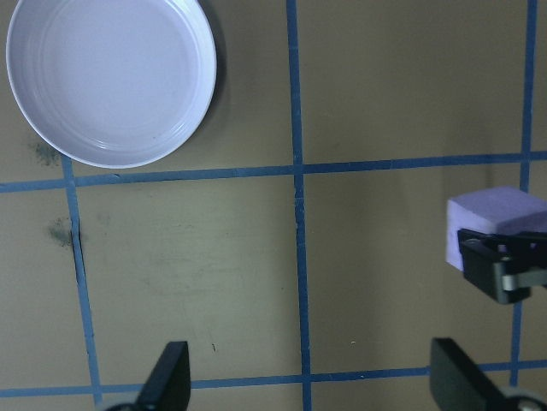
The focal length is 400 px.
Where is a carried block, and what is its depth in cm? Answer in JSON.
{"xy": [496, 224], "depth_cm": 30.4}
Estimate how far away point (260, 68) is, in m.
0.400
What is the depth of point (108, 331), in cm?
44.2
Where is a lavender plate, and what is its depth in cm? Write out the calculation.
Position in the image: (112, 79)
Edge pixels: (10, 84), (214, 84)
Apparent size = 214 - 10 = 204 px
Actual size ≈ 19.3 cm
Depth = focal length · actual size / apparent size = 400 · 19.3 / 204 = 37.8 cm
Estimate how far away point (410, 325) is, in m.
0.445
